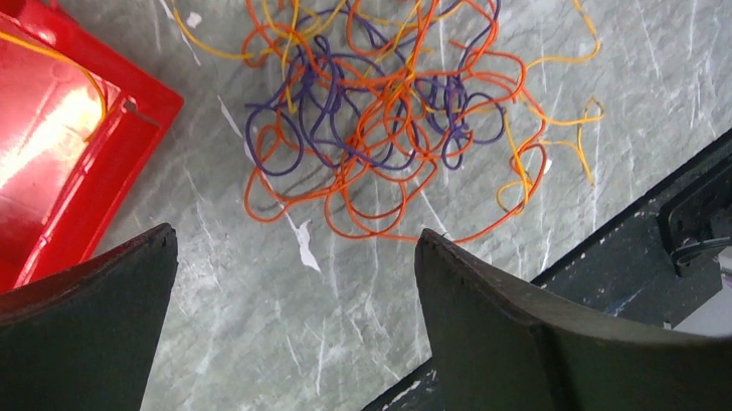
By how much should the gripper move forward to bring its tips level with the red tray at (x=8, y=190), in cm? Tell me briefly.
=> I'd say 4.0 centimetres.
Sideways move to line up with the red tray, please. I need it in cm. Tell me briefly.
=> Should be 13.4 centimetres left.
